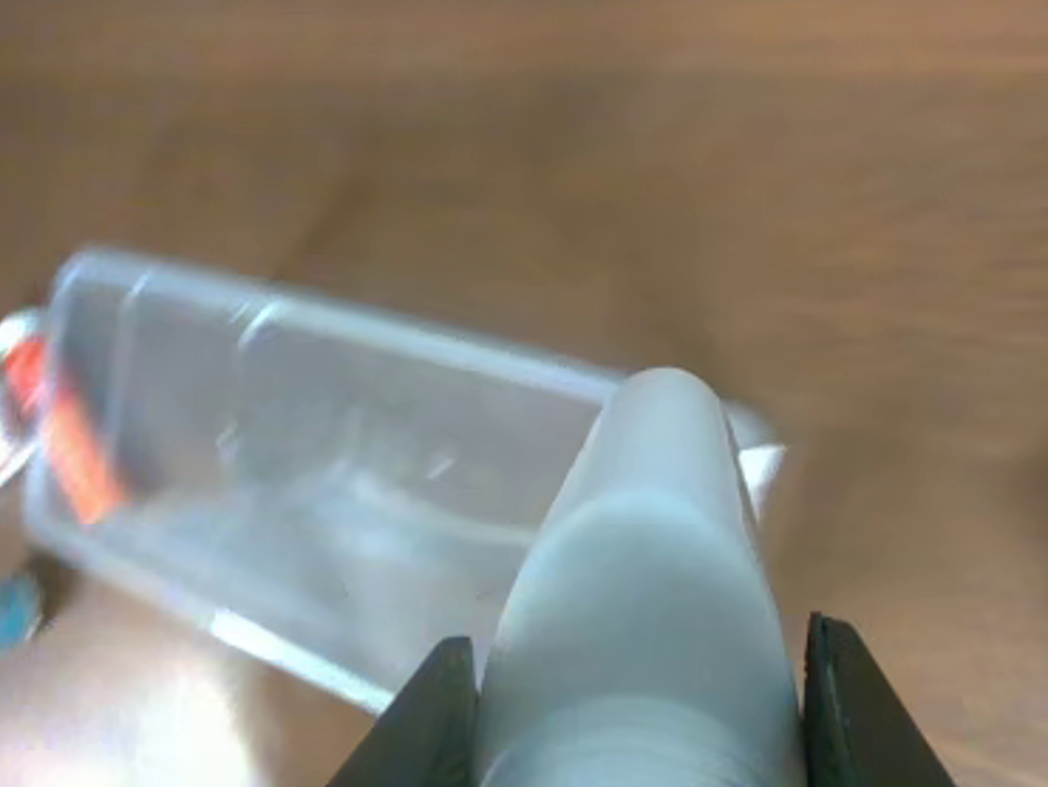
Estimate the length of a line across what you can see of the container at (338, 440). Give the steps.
Physical size ~ 19.4 cm
Opposite edges: (254, 652), (345, 305)
Size in the image = sqrt((345 - 254)**2 + (652 - 305)**2) = 359 px
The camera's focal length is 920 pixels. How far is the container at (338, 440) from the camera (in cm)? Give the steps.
Depth = focal length * physical size / size in the image = 920 * 19.4 / 359 = 49.7 cm
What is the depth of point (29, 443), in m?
0.564
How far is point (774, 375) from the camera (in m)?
0.367
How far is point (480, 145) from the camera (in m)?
0.438
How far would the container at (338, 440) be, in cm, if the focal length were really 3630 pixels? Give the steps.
Depth = focal length * physical size / size in the image = 3630 * 19.4 / 359 = 196.2 cm
